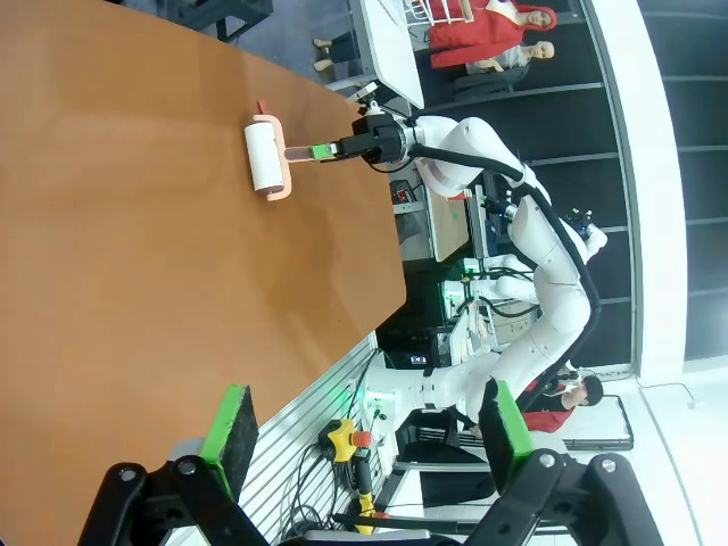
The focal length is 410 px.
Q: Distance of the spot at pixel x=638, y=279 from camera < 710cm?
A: yes
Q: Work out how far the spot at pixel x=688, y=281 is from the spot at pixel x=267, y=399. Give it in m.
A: 4.192m
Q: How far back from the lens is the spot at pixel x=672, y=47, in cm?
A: 269.3cm
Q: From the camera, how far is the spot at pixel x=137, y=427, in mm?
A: 362mm
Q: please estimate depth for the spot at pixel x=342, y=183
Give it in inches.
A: 35.6in
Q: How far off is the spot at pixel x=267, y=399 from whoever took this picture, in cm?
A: 57.9cm
